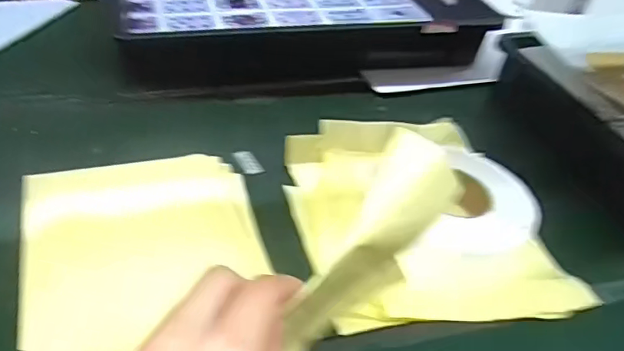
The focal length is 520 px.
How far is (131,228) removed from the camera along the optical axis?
49.6 centimetres

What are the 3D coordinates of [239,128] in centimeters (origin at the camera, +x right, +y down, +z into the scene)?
(-9.4, -5.8, 65.8)

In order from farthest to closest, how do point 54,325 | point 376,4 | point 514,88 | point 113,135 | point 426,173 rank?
point 376,4
point 514,88
point 113,135
point 54,325
point 426,173

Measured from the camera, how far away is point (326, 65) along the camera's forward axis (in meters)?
0.853

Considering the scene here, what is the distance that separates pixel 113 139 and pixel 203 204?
167 millimetres

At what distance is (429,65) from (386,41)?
7.8 centimetres

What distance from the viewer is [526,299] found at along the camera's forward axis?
0.502m

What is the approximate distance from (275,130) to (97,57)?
39.3 centimetres

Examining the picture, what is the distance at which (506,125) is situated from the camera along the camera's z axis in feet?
2.676

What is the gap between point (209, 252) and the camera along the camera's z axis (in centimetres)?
49.6

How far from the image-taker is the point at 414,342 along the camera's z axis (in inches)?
17.14

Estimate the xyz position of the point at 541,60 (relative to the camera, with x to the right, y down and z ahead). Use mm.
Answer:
(285, -142, 718)

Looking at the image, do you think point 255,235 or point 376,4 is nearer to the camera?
point 255,235

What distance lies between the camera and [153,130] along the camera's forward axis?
0.629 metres

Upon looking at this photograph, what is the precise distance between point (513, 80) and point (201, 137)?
1.492 ft

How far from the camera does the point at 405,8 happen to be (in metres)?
0.997

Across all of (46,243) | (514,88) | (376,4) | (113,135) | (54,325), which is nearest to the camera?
(54,325)

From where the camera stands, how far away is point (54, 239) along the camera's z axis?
458 mm

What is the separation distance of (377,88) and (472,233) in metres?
0.296

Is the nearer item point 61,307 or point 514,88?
point 61,307

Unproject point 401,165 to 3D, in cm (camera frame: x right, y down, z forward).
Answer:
(4.3, -0.4, 27.1)

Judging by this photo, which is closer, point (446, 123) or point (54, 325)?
point (54, 325)

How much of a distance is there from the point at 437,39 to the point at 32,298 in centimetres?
66.2
